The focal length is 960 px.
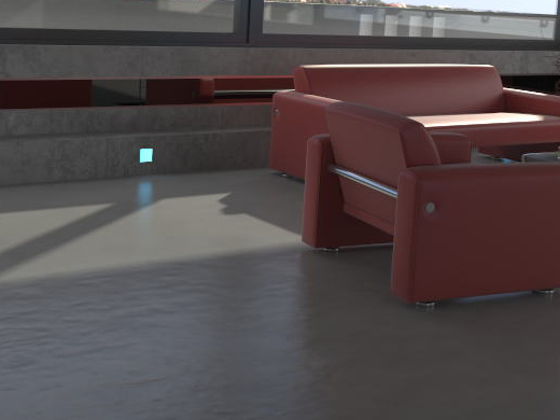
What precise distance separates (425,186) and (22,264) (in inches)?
83.0

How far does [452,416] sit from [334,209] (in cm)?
209

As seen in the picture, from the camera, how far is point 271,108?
8.33 m

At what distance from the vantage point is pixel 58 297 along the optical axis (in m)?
4.48

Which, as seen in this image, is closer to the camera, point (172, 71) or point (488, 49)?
point (172, 71)

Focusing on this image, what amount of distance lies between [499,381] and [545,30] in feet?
24.2

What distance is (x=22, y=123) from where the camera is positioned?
279 inches

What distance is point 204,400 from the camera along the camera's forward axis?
349 cm

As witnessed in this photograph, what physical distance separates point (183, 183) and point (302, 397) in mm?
3783

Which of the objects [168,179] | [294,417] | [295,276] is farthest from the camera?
[168,179]

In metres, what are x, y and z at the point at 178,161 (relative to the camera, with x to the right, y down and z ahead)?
(-0.81, -0.39, 7.55)

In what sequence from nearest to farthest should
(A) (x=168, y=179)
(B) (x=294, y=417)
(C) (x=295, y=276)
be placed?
(B) (x=294, y=417), (C) (x=295, y=276), (A) (x=168, y=179)

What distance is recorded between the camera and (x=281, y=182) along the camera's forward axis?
7.38 m

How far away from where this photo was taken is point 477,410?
353cm

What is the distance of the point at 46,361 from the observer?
12.3 feet

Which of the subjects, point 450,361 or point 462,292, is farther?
point 462,292

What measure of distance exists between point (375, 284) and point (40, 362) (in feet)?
6.14

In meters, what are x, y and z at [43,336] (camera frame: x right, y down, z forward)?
(-0.98, 0.52, 4.00)

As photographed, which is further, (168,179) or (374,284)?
(168,179)

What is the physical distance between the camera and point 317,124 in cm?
711

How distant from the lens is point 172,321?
14.0 ft

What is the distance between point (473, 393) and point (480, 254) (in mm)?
1103

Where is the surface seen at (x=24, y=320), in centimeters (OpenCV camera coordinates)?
(-110, 47, 417)
